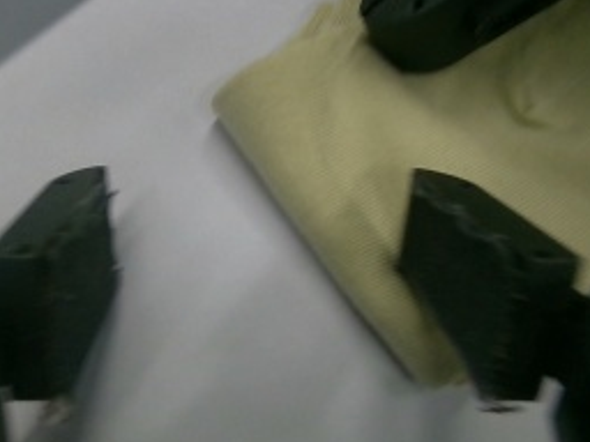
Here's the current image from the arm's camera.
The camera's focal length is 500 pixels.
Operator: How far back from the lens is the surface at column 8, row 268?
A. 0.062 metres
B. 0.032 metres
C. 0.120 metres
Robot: A
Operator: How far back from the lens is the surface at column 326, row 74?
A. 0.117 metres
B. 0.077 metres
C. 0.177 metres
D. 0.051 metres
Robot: A
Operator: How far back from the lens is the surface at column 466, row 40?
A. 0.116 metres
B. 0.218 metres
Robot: A
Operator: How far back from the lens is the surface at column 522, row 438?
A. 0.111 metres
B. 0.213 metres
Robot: A
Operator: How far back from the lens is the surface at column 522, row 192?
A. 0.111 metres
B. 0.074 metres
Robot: A
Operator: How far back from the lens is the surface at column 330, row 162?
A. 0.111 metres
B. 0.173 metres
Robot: A
